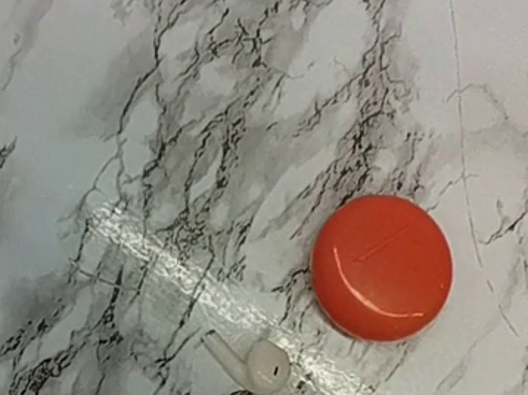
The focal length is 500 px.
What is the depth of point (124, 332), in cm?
17.7
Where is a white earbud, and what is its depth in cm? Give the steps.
Location: (263, 375)
Endpoints: (216, 359), (290, 373)
Span in the image = sqrt((290 - 216)^2 + (373 - 359)^2) = 75 px
True span: about 2.6 cm
Depth = focal length * true span / span in the image = 500 * 2.6 / 75 = 17.3 cm
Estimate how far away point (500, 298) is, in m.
0.16
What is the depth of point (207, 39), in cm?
19.4
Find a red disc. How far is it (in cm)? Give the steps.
Location: (381, 251)
Endpoints: (381, 196), (381, 339)
Span in the image = 339 - 196 = 143 px
True span: about 4.7 cm
Depth = focal length * true span / span in the image = 500 * 4.7 / 143 = 16.4 cm
